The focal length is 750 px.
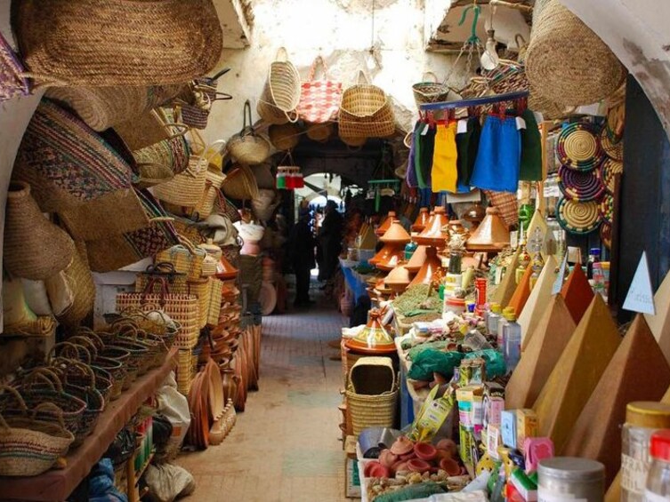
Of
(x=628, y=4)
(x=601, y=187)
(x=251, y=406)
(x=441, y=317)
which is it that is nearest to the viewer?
(x=628, y=4)

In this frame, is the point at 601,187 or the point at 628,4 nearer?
the point at 628,4

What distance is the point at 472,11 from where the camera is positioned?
5.30 m

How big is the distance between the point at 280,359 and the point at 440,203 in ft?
9.98

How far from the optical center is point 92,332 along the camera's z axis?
3381mm

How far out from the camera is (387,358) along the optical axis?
199 inches

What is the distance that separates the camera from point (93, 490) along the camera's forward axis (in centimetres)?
304

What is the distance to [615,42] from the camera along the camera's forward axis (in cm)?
227

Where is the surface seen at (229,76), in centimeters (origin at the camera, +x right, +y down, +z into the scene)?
(-101, -166, 711)

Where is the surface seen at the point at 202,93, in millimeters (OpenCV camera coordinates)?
(-784, -931, 4423)

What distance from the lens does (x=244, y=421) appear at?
651cm

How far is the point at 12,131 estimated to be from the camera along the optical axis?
2.14 metres

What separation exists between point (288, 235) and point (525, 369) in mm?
13060

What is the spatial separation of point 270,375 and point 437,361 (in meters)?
5.18

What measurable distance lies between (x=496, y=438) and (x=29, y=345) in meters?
2.19

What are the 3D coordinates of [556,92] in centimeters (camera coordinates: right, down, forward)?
(86, -62, 291)

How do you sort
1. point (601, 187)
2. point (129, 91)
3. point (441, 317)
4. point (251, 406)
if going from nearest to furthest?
point (129, 91), point (601, 187), point (441, 317), point (251, 406)

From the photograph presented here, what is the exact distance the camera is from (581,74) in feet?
9.33

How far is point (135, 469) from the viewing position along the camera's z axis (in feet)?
12.9

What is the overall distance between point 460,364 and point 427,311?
219 cm

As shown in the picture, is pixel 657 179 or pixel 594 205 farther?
pixel 594 205

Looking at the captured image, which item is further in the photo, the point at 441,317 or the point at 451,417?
the point at 441,317

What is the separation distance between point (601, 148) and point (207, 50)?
2.25 m
